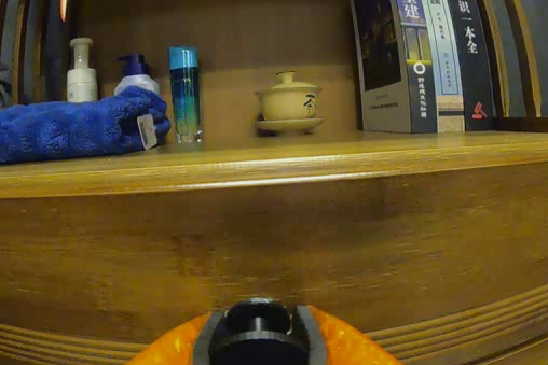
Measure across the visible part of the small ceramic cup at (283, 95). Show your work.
Actual span ≈ 8.3 cm
Opposite edges: (259, 95), (317, 95)
Span in the image = 317 - 259 = 58 px
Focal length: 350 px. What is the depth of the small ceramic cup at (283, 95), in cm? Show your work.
Depth = focal length · actual span / span in the image = 350 · 8.3 / 58 = 50.1 cm
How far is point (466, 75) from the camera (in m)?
0.334
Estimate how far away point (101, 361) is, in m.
0.143
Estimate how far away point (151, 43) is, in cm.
56.0
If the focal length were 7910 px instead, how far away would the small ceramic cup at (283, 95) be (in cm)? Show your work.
Depth = focal length · actual span / span in the image = 7910 · 8.3 / 58 = 1131.9 cm
